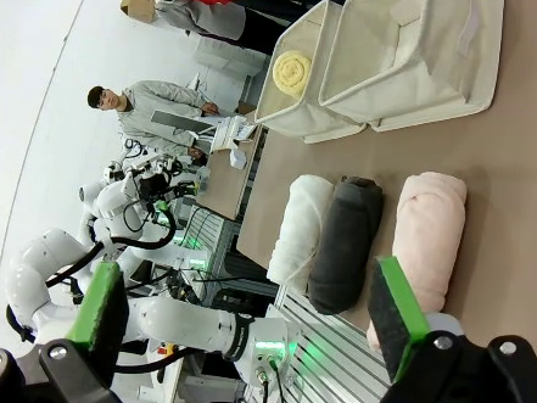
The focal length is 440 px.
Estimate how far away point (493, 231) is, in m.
0.44
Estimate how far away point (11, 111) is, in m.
4.13
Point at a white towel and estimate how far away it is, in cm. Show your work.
Location: (295, 229)
Endpoints: (285, 286), (316, 176)
Span in the image = √((316 − 285)² + (286 − 176)²) = 114 px
True span ≈ 20.8 cm
Depth = focal length × true span ÷ span in the image = 440 × 20.8 ÷ 114 = 80.3 cm
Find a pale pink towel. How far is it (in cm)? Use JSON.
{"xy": [420, 247], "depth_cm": 45.5}
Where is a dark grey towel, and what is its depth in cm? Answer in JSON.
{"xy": [343, 240], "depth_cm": 62.8}
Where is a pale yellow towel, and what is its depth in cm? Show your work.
Location: (291, 72)
Endpoints: (285, 93), (295, 50)
Span in the image = √((295 − 285)² + (93 − 50)²) = 44 px
True span ≈ 8.0 cm
Depth = focal length × true span ÷ span in the image = 440 × 8.0 ÷ 44 = 80.0 cm
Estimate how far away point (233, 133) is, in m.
2.32
